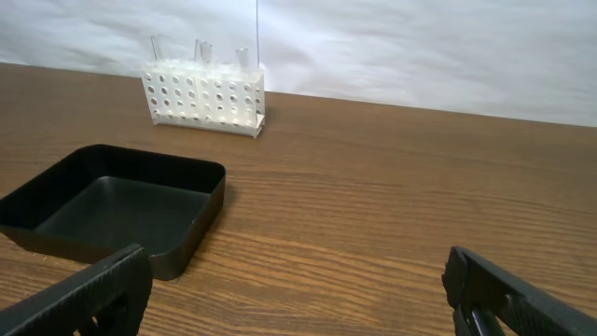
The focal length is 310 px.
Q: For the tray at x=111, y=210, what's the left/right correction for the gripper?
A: 21.7 cm left
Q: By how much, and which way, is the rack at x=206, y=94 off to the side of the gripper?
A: 15.5 cm left
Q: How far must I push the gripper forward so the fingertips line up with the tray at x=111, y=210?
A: 17.1 cm
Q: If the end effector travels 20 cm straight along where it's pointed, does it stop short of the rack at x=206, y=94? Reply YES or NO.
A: YES
